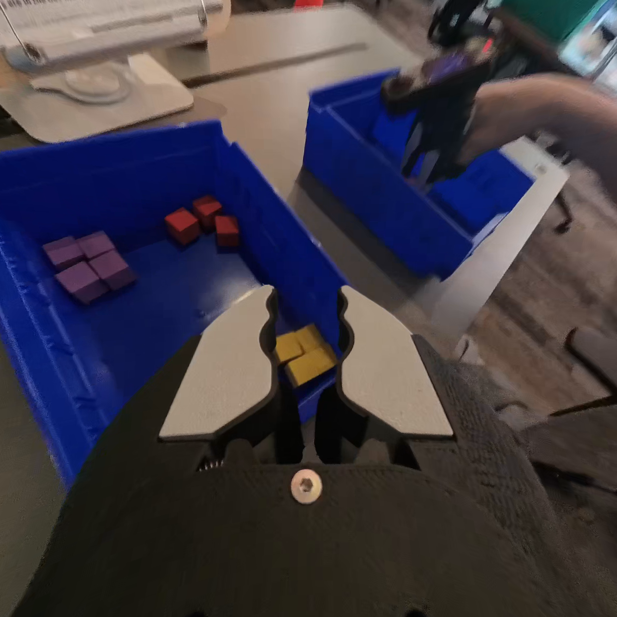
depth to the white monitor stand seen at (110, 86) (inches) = 14.5
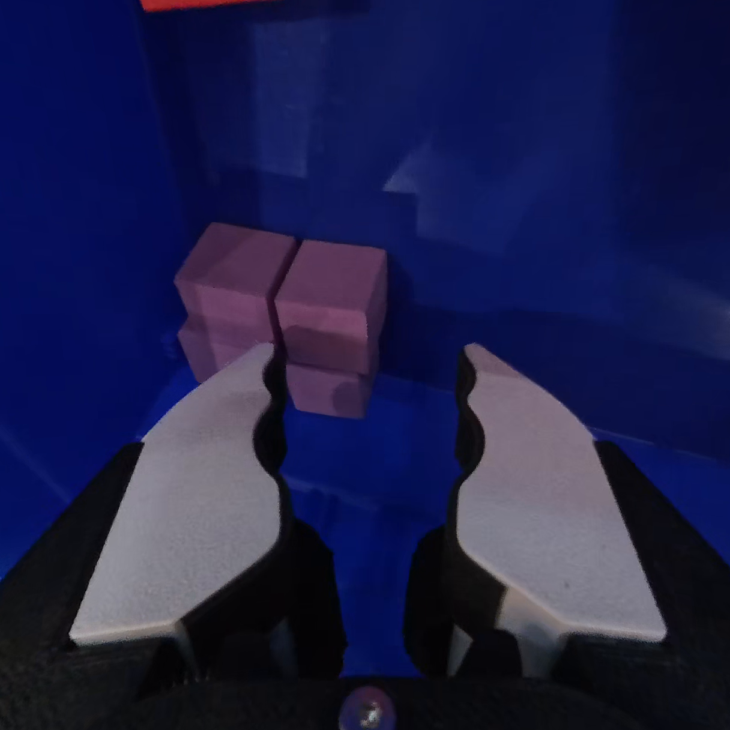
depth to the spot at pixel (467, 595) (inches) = 2.8
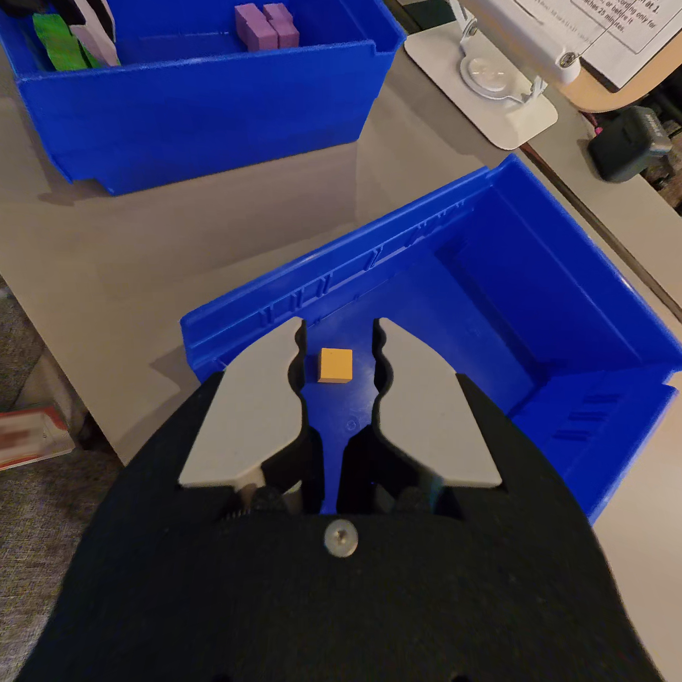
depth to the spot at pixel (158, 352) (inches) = 9.0
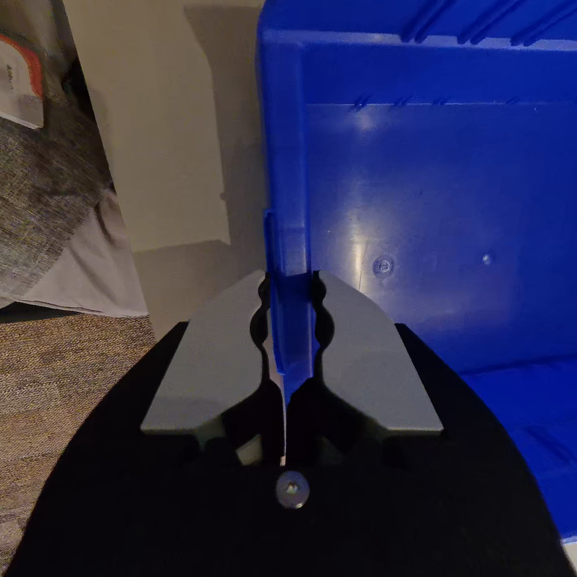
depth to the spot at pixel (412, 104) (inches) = 6.1
